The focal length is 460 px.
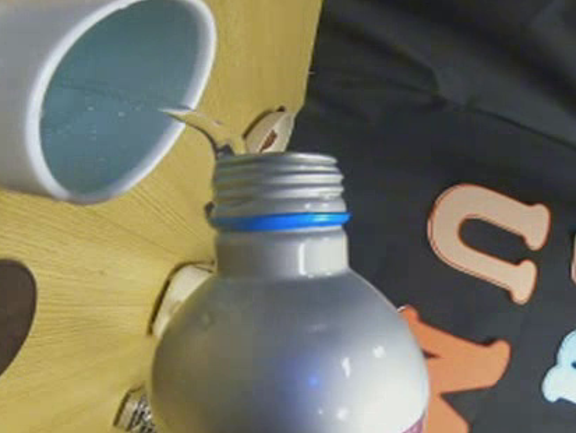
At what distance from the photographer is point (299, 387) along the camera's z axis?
7.9 cm

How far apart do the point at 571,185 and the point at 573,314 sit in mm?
303

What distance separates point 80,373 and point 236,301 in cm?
36.6

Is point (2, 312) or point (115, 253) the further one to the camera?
point (115, 253)

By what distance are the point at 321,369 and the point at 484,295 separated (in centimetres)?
82.5

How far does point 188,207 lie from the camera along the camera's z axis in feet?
1.754

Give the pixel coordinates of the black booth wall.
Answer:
[569,101]

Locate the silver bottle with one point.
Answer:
(289, 380)

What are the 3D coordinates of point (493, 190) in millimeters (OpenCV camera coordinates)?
(393, -79, 836)

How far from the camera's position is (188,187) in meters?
0.506

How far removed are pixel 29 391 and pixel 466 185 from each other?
0.807m

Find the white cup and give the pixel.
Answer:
(17, 94)

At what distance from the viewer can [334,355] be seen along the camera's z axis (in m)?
0.083

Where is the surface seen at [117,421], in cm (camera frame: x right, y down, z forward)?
(-23.9, 30.6, 53.4)

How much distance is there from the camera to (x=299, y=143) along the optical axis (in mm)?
882

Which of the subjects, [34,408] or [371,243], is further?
[371,243]

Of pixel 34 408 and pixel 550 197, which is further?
pixel 550 197

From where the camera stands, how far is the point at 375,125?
862 millimetres

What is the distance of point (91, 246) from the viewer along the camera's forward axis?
328 mm

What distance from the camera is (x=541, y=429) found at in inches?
29.53
